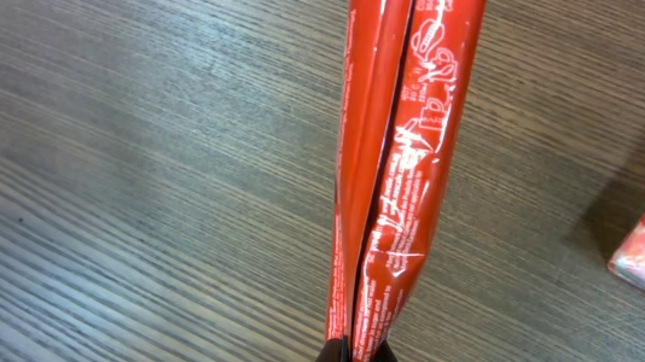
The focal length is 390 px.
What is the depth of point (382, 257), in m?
0.079
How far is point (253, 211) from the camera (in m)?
0.215
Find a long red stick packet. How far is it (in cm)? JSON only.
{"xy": [447, 17], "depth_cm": 7.0}
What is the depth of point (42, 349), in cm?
23.7
